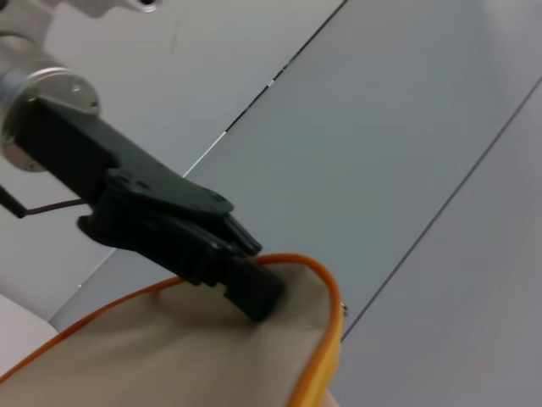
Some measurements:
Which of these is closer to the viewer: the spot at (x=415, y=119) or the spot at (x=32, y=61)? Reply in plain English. The spot at (x=32, y=61) is nearer the lens.
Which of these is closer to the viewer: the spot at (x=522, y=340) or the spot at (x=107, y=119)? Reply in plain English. The spot at (x=522, y=340) is nearer the lens.
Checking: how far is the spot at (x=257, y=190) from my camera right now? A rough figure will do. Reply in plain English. Close to 760 mm.
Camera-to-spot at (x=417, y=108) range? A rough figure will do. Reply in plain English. Estimated at 716 mm.
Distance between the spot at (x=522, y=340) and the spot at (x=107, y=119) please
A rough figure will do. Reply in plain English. My estimate is 590 mm.
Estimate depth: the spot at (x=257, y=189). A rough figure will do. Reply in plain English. I'd estimate 760 mm.
